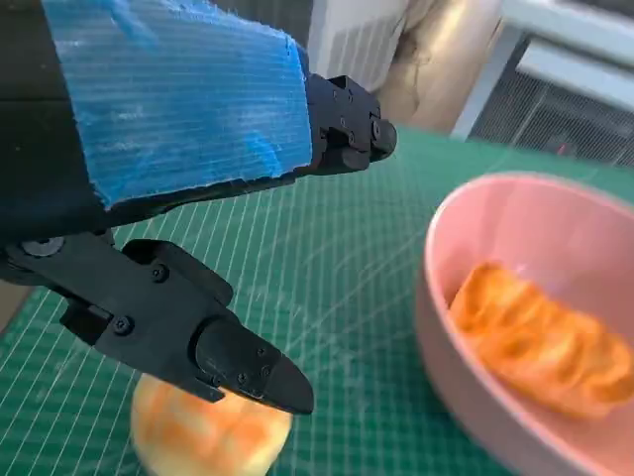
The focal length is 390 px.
Judging from the image, how far is the roll at column 210, row 432 from the surface at column 430, row 177?
About 32.6 cm
What is the Euclidean distance between the surface at column 304, row 24 and the surface at column 186, row 403?
About 152.0 cm
For this image, determine the depth of the surface at column 442, row 263.
About 24.5 cm
I need the actual distance from the surface at column 589, row 330 to the surface at column 542, row 158, not the on-screen one.
About 30.7 cm
What's the z-distance of the surface at column 186, row 403 from the camera?
About 17.2 cm
ok so the roll at column 210, row 432 and the surface at column 304, row 24, which one is further away from the camera in this shot
The surface at column 304, row 24
The surface at column 442, row 263 and the surface at column 369, row 296: distance?
About 6.6 cm
how far behind the surface at column 369, row 296, depth-wise, is the surface at column 430, row 177?
About 11.5 cm
